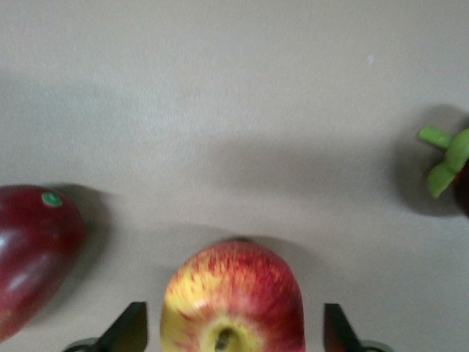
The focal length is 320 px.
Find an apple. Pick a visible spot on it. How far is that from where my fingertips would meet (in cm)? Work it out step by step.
Where the fingertips would meet: at (235, 322), depth ≈ 16.4 cm
Apple: at (233, 313), depth ≈ 13.7 cm
Ahead = object depth − fingertip depth = 13.7 − 16.4 = -2.7 cm
Right of the fingertips ≈ 0.1 cm
Down from the fingertips ≈ -1.4 cm
Straight-line distance = √(ahead² + right² + down²) = √((-2.7)² + 0.1² + (-1.4)²) = 3.0 cm
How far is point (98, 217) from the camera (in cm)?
19.8
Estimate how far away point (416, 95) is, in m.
0.179
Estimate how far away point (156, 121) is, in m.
0.187
